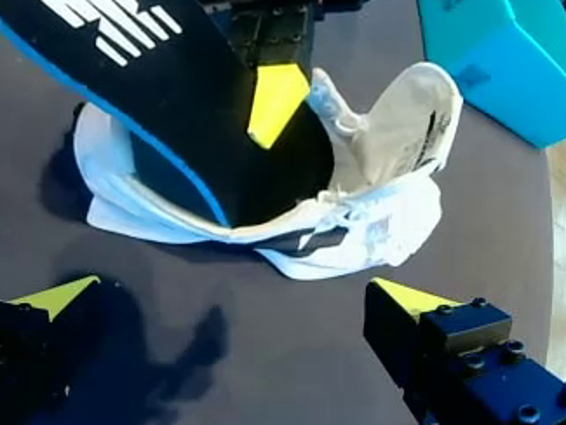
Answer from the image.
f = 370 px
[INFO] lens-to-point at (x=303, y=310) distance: 11.3 inches
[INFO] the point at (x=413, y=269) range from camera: 13.5 inches
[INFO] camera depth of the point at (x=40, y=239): 8.3 inches
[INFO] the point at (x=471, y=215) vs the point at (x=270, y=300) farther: the point at (x=471, y=215)
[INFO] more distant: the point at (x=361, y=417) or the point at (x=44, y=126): the point at (x=361, y=417)
